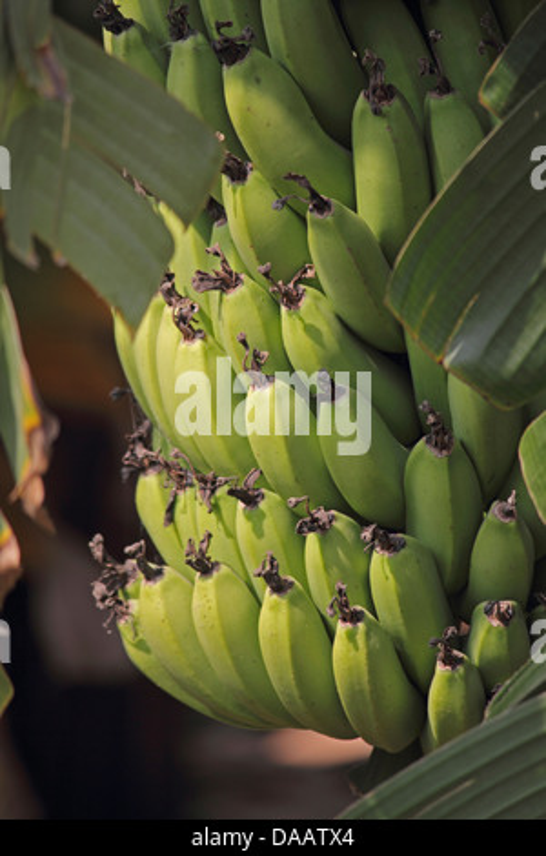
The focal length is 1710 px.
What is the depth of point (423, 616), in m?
0.956
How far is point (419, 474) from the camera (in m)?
0.957
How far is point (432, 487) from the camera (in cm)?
95.3
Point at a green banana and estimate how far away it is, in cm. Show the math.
Pixel: (388, 163)
Opposite edges: (379, 59), (394, 261)
Span in pixels = √((394 − 379)² + (261 − 59)²) = 203 px
Actual span ≈ 11.2 cm
Distance from the camera = focal length × actual span ÷ span in pixels = 1710 × 11.2 ÷ 203 = 94.3 cm
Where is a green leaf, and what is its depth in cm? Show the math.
Pixel: (139, 126)
Opposite edges: (55, 22), (208, 195)
Span in pixels = √((208 − 55)² + (195 − 22)²) = 231 px
Actual span ≈ 10.0 cm
Distance from the camera = focal length × actual span ÷ span in pixels = 1710 × 10.0 ÷ 231 = 74.0 cm
